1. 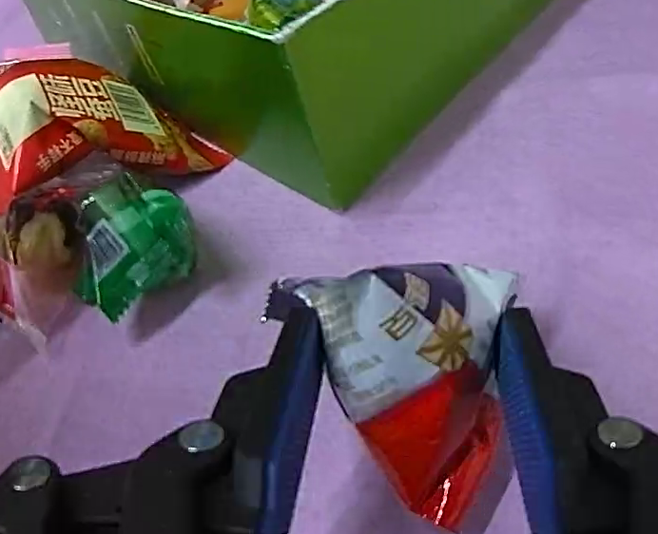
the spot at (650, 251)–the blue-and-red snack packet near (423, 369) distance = 9.1cm
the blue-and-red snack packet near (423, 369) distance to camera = 10.8cm
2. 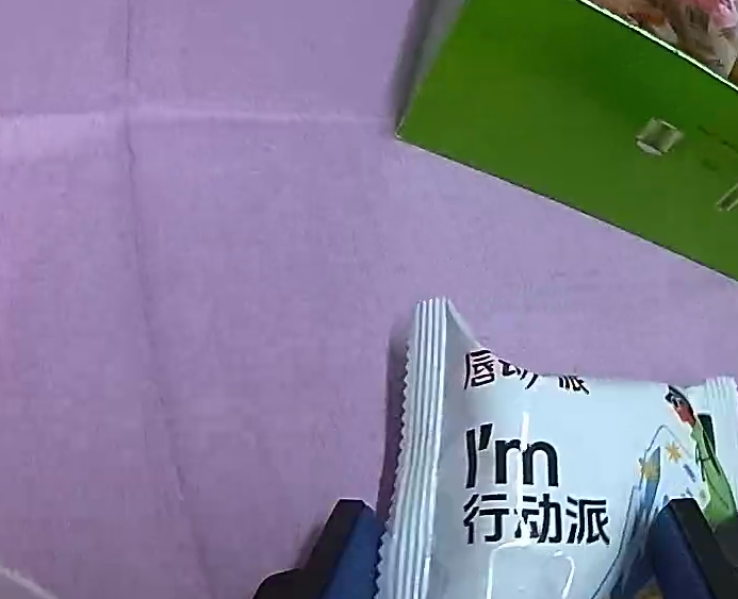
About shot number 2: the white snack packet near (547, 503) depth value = 11.2cm
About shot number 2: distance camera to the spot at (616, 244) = 21.1cm
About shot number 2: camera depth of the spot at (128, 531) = 11.5cm
